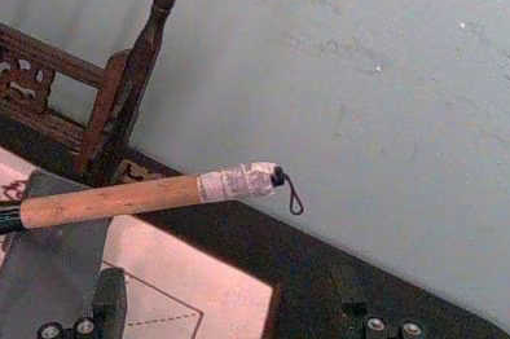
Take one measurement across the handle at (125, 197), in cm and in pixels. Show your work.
Actual span ≈ 11.3 cm
Edge pixels: (21, 213), (276, 176)
Span in pixels = √((276 - 21)² + (213 - 176)²) = 258 px
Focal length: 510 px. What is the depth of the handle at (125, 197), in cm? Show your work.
Distance from the camera = focal length · actual span / span in pixels = 510 · 11.3 / 258 = 22.3 cm
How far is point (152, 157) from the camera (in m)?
0.465
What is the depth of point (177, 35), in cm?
42.0
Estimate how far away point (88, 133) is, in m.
0.319
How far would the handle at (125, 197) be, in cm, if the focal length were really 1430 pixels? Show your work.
Distance from the camera = focal length · actual span / span in pixels = 1430 · 11.3 / 258 = 62.6 cm
